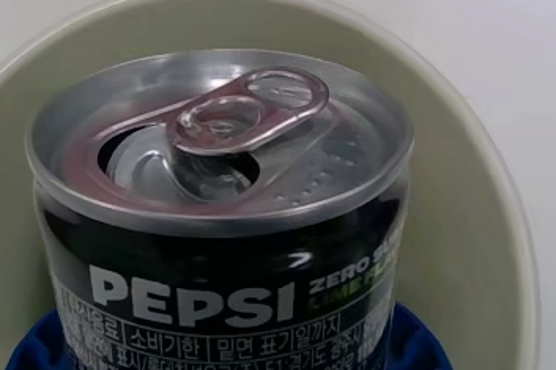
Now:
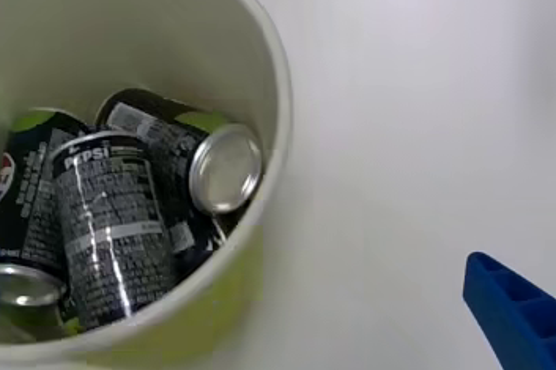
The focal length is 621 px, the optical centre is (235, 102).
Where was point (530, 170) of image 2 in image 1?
out of view
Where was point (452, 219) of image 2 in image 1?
out of view
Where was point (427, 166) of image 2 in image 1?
out of view
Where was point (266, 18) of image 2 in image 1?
[516, 210]
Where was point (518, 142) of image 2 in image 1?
out of view
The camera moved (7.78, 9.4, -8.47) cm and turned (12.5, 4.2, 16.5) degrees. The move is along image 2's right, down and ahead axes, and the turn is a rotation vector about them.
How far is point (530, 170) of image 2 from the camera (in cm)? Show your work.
In image 1: out of view, so can't triangulate
Depth: about 47.2 cm
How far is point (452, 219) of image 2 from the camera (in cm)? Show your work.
In image 1: out of view, so can't triangulate
Depth: about 45.8 cm
